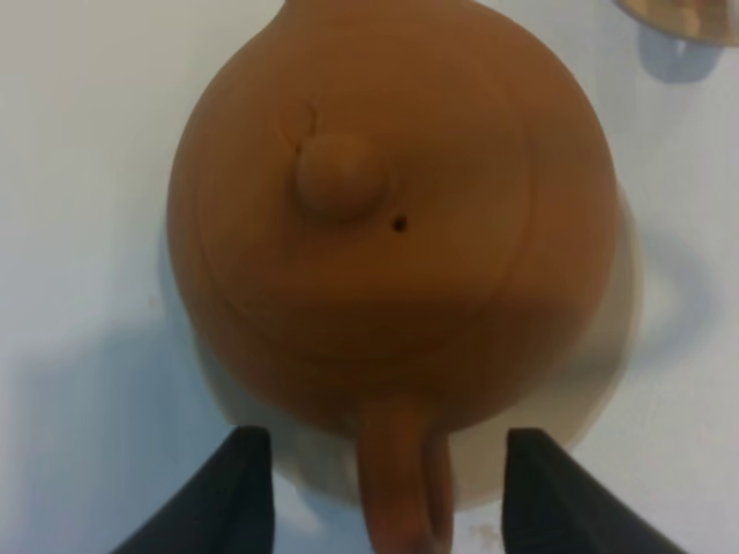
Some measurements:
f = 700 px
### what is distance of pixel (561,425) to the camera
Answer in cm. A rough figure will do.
About 16 cm

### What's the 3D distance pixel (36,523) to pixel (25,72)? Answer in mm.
About 122 mm

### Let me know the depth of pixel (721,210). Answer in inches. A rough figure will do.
About 6 in

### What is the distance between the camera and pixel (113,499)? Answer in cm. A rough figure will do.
About 18 cm

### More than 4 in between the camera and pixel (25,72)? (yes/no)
Yes

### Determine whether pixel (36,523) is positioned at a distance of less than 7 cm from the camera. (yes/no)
No

